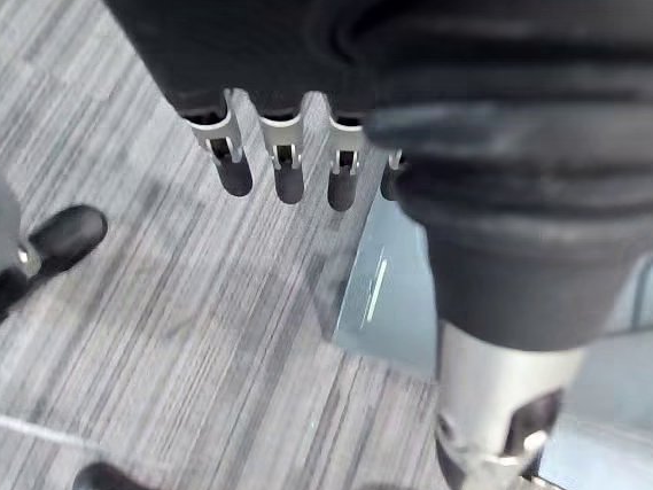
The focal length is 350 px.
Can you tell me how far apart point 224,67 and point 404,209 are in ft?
0.146

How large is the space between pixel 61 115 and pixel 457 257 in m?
0.655

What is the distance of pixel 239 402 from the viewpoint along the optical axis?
0.552 m

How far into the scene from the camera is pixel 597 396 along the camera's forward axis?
8.39 inches

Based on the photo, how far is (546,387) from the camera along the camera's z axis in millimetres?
66

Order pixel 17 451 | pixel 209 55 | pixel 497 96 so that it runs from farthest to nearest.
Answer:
pixel 17 451, pixel 209 55, pixel 497 96

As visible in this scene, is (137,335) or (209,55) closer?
(209,55)

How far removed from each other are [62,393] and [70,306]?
0.120m

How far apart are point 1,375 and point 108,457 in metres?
0.181

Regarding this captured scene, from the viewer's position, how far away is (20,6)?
53.0 cm

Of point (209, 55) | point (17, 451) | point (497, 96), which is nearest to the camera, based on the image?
point (497, 96)

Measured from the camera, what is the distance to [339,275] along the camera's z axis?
0.646 m

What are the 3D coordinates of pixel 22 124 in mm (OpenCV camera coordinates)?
(-436, -172, 511)

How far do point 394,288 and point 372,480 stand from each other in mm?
389

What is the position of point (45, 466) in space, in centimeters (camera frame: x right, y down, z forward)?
(-38.6, 30.4, 45.8)

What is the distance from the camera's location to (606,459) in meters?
0.598

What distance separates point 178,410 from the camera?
0.521 metres

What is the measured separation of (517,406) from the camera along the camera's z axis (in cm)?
6.9

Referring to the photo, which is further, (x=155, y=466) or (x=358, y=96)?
(x=155, y=466)

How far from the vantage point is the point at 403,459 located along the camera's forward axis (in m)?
0.634

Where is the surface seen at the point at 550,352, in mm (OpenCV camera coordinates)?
(40, 19, 61)

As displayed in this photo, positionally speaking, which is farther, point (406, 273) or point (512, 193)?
point (406, 273)

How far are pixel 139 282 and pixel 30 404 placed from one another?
21.1 centimetres
